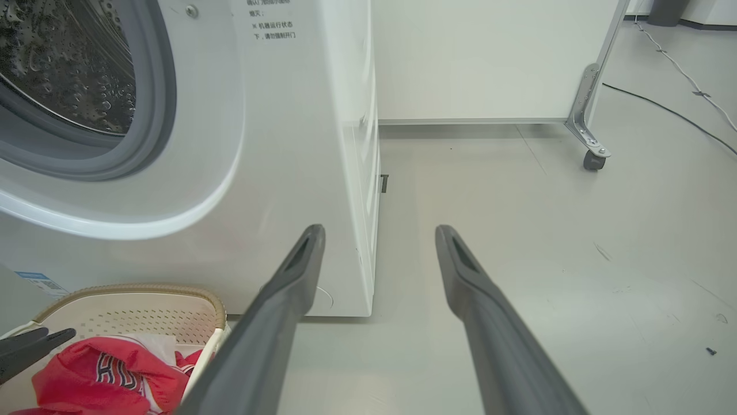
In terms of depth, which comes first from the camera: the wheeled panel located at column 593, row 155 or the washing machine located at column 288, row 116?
the washing machine
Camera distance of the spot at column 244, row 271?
~36.1 cm
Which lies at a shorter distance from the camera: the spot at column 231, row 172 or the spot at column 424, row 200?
the spot at column 231, row 172
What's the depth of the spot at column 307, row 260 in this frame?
~8.2 cm
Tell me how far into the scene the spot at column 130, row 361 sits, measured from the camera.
~30.7 cm
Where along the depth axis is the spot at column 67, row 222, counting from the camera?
~33.0 cm
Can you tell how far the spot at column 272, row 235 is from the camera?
~31.0 cm
